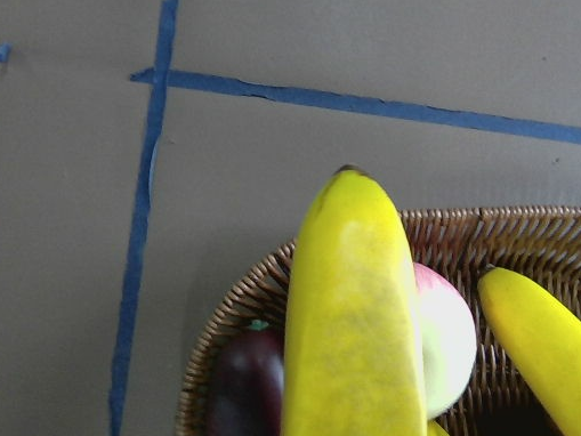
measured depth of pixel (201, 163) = 31.4 cm
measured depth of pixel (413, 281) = 14.6 cm
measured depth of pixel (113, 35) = 31.4 cm
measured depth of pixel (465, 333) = 24.2 cm
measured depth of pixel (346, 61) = 31.7 cm
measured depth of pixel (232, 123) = 31.5 cm
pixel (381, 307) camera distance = 13.7 cm
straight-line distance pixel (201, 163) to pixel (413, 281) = 19.6 cm
